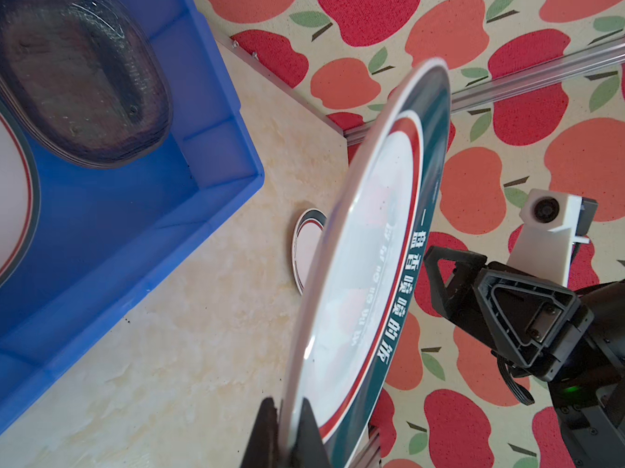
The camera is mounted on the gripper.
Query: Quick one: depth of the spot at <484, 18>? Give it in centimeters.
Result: 55.6 cm
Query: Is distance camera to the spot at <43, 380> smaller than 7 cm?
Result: no
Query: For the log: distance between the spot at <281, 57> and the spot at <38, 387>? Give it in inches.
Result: 22.6 in
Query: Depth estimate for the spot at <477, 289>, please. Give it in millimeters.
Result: 239 mm
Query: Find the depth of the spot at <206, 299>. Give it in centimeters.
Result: 38.0 cm
